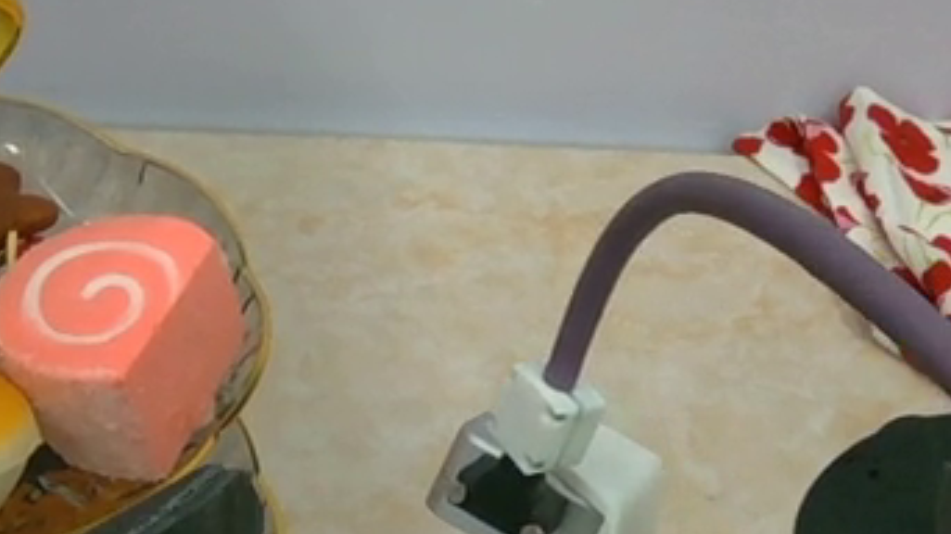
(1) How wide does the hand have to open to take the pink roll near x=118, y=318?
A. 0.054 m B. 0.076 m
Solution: A
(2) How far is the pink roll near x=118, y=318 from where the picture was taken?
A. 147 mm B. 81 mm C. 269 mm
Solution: C
